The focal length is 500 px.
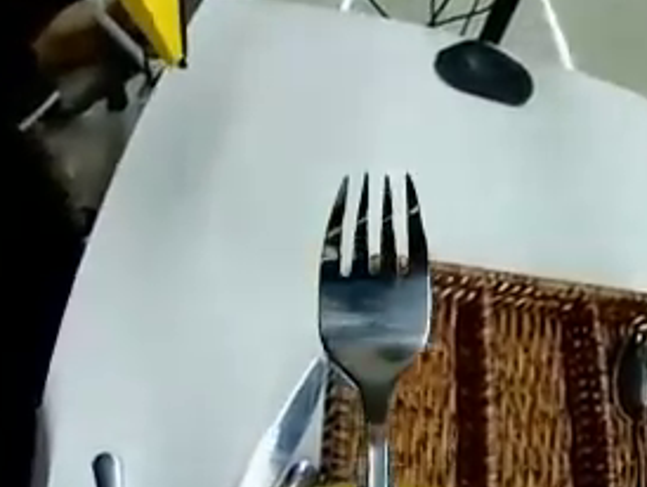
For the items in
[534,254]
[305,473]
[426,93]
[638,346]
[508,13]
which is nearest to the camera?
[305,473]

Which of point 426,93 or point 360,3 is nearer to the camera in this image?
point 426,93

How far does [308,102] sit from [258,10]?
6.00 inches

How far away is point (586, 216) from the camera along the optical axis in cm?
40.3

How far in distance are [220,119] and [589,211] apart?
33.3 centimetres

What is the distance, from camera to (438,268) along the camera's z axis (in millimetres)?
293

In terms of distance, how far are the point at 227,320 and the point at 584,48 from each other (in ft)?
7.792

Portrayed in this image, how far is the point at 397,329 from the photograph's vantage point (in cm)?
12.4

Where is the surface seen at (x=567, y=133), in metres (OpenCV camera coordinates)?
(0.244, -0.115, 0.454)

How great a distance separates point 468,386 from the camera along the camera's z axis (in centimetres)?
28.5

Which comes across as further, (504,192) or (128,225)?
(504,192)

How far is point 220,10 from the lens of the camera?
482 millimetres

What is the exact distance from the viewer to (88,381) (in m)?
0.283

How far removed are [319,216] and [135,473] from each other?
21.8 centimetres

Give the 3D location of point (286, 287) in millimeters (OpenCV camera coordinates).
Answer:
(-25, 29, 334)

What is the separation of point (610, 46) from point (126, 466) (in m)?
2.685

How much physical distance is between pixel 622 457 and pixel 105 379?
356 mm

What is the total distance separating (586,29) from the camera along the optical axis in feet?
7.028

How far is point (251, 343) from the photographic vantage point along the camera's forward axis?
0.311 metres

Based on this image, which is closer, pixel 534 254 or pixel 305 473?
pixel 305 473

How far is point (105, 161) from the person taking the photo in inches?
45.17

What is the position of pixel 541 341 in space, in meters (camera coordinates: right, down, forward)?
(0.154, 0.069, 0.326)

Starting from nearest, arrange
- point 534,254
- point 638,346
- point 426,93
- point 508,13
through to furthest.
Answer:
1. point 638,346
2. point 534,254
3. point 426,93
4. point 508,13
